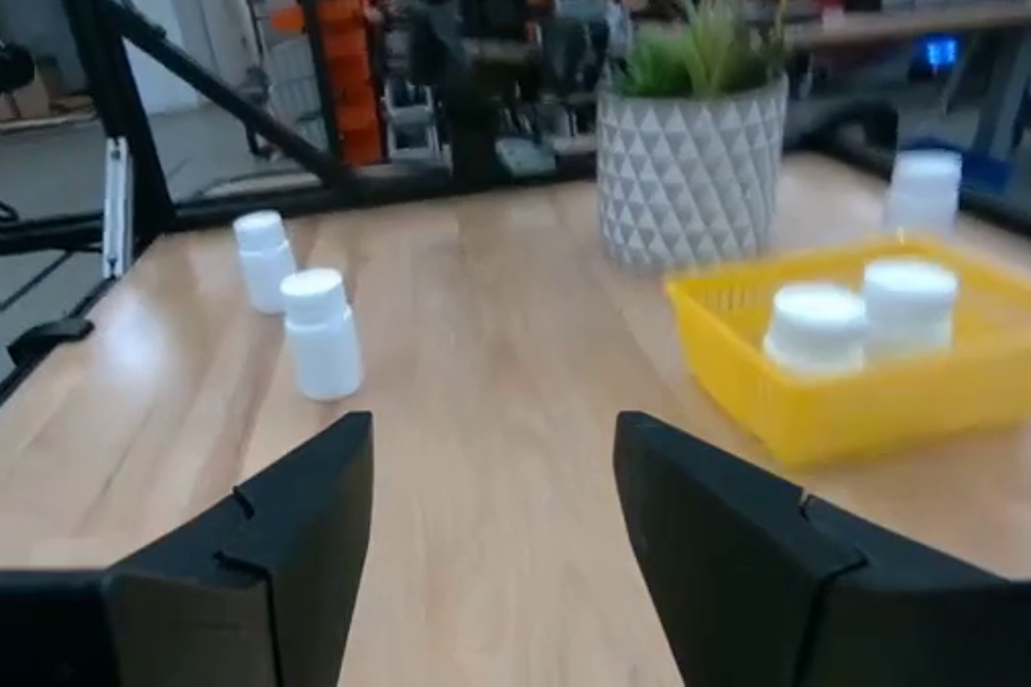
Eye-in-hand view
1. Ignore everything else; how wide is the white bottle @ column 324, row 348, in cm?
4.0
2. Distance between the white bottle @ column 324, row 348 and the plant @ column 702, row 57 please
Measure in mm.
317
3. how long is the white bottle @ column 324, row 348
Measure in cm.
7.8
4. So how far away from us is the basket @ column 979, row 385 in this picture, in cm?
28.8
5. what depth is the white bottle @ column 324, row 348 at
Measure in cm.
37.8
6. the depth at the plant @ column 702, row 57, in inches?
17.3
